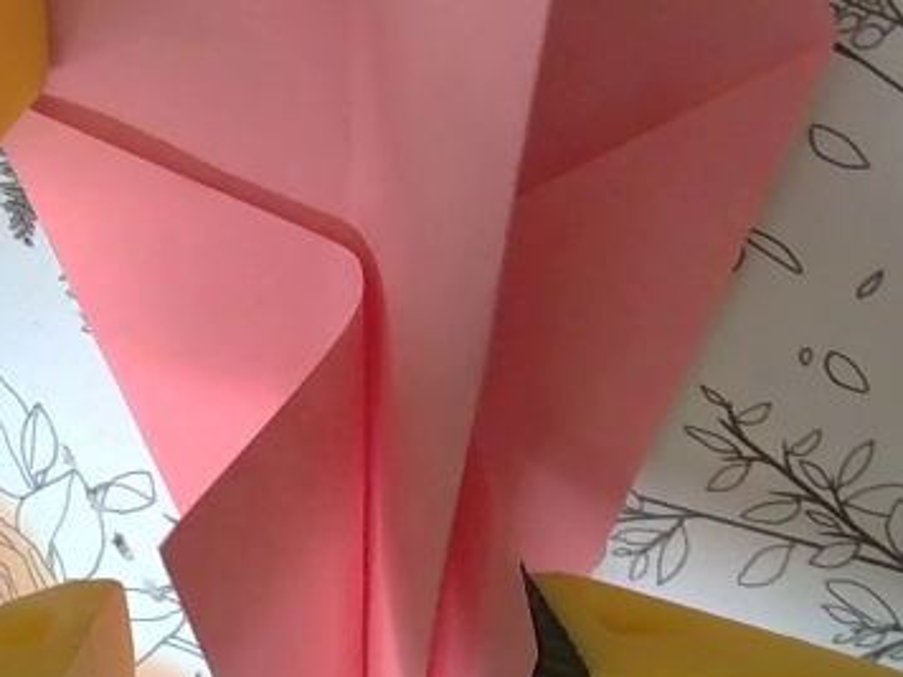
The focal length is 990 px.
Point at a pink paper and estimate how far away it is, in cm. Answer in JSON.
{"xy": [371, 46], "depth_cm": 11.0}
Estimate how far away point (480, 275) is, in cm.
10.5
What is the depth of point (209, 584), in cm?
9.2
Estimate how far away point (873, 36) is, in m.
0.097
